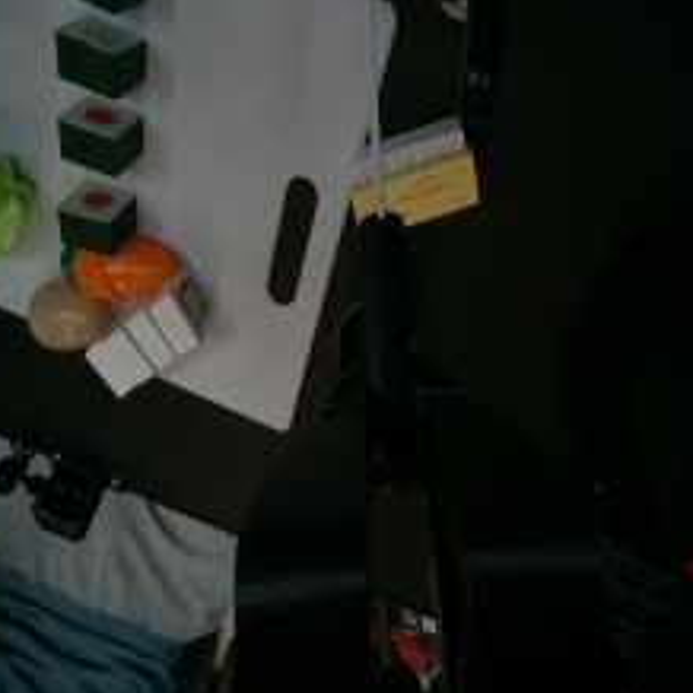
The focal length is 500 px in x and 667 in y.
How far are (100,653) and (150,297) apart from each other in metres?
0.58

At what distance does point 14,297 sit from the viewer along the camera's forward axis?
41.8 cm

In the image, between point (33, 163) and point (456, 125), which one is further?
point (33, 163)

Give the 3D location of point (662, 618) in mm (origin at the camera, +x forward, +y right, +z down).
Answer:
(490, 318, 205)

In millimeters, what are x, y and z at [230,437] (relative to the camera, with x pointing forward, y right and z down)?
(461, -105, 62)

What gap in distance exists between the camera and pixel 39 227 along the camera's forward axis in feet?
1.26

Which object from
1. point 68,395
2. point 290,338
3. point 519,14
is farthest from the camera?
point 68,395

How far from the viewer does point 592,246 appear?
0.33 metres

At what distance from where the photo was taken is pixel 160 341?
14.49 inches

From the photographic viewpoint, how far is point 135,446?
0.49 metres

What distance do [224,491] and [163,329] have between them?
0.18m

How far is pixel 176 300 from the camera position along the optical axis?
1.155 feet

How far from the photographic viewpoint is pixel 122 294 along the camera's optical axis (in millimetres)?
360

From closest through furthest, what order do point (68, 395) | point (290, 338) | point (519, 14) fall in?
point (519, 14), point (290, 338), point (68, 395)

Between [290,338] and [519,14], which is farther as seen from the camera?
[290,338]

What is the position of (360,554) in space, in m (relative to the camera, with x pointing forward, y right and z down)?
(0.072, 0.002, 0.022)

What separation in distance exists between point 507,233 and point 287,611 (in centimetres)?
30.1

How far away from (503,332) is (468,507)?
0.31 metres

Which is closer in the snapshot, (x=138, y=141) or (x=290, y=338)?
(x=138, y=141)

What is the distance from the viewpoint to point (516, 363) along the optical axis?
38.0 centimetres

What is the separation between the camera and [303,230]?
0.35m

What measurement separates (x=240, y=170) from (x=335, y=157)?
2.61 inches

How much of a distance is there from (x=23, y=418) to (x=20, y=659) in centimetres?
41.4
